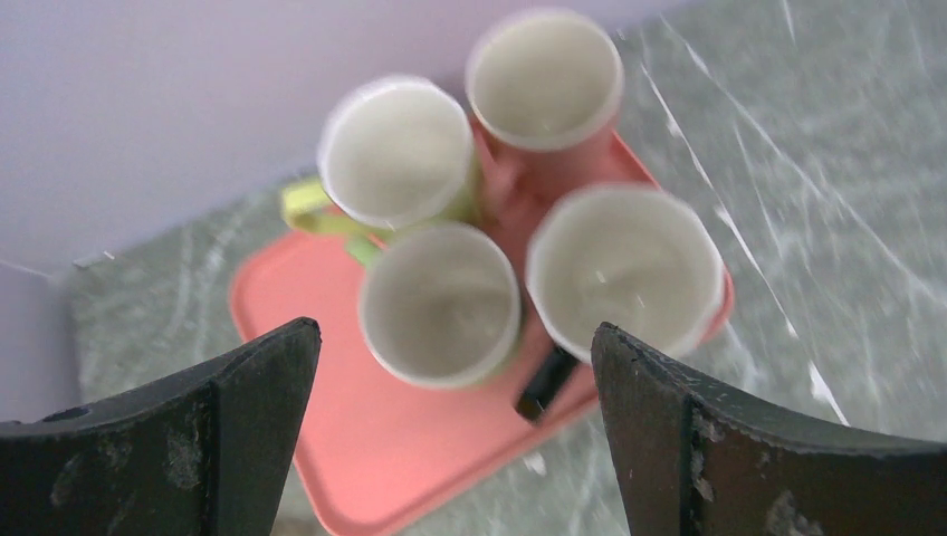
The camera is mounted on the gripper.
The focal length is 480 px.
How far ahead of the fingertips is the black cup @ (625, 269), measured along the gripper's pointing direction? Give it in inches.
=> 3.1 in or so.
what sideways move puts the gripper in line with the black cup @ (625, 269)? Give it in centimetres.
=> 8.5 cm to the right, roughly.
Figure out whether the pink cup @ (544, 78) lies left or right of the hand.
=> Right, judging by the image.
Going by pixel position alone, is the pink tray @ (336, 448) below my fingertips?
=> Yes.
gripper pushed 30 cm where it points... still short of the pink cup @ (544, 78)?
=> no
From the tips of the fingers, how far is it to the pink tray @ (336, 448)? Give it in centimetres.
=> Roughly 22.6 cm.
